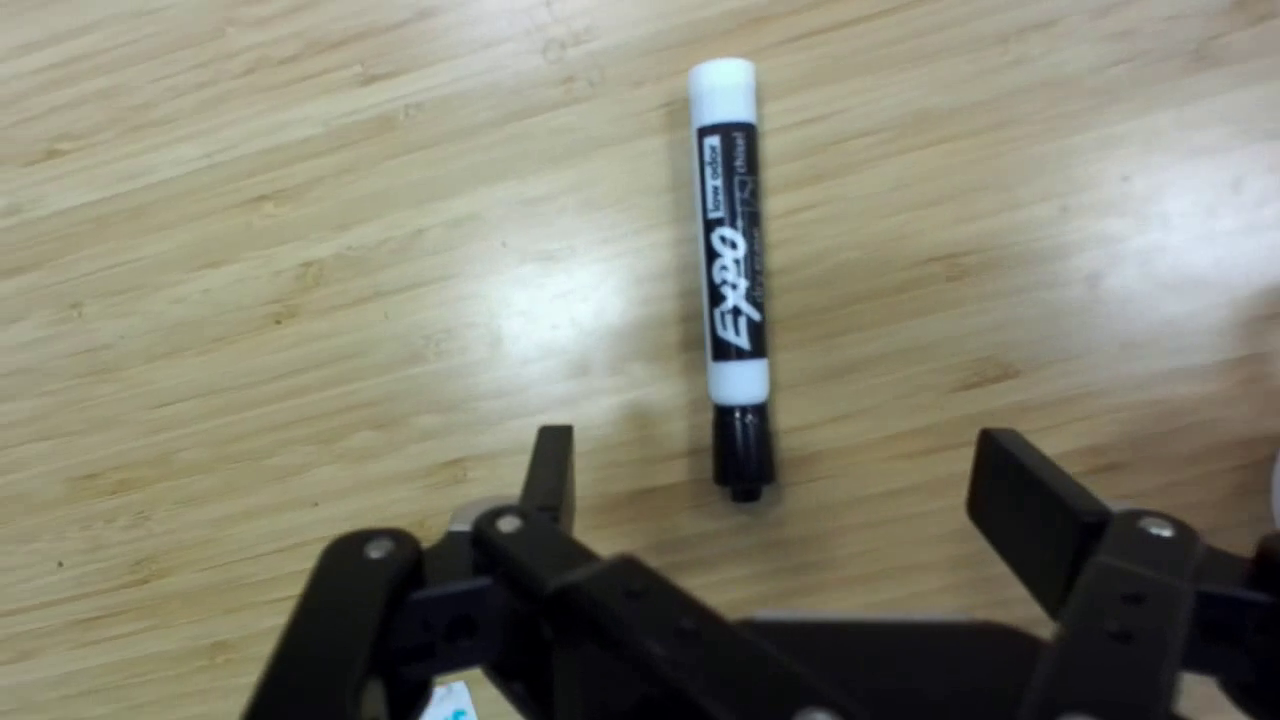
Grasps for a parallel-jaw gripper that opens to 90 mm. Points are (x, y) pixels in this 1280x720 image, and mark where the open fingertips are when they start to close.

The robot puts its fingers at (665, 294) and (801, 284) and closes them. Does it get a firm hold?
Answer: Yes

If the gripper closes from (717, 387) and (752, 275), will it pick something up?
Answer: No

